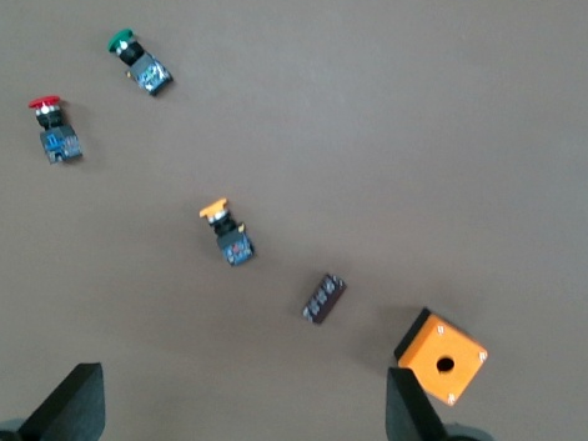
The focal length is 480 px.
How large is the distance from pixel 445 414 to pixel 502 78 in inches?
17.42

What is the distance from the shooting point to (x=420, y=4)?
58.1 cm

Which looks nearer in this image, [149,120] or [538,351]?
[149,120]

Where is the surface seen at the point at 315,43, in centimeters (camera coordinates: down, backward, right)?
(-21.9, -58.9, 2.6)

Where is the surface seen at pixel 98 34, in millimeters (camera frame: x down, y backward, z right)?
(-233, -588, -246)

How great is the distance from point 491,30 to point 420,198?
22.1cm

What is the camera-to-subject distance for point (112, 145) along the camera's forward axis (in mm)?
609

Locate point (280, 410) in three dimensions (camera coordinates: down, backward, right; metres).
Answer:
(0.256, -0.660, -0.019)

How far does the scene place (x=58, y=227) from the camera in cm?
62.6

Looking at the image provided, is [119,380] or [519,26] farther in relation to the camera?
[119,380]

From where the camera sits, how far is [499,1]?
580mm

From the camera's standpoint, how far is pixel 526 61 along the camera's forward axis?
59.0 centimetres

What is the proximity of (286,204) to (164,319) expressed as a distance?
0.224 meters

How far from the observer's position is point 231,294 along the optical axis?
637 mm

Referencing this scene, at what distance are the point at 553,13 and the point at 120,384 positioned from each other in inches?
28.81

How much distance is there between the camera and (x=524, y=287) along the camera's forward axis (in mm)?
632

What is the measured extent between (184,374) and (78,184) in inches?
11.35

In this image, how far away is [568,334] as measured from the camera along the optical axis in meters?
0.640

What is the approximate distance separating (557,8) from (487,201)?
24.8 centimetres

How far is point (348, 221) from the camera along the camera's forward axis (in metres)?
0.621
